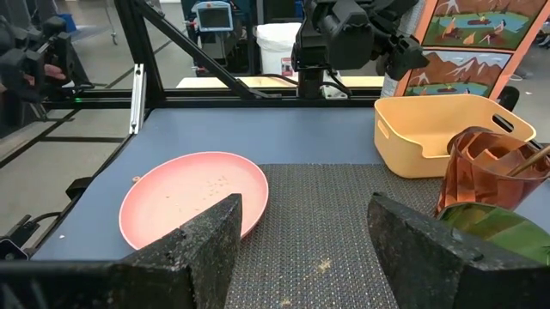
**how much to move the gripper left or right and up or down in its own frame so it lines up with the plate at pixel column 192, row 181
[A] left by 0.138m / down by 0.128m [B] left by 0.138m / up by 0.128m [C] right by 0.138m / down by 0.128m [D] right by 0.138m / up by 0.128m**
A

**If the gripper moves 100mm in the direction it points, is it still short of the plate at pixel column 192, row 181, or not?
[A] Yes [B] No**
A

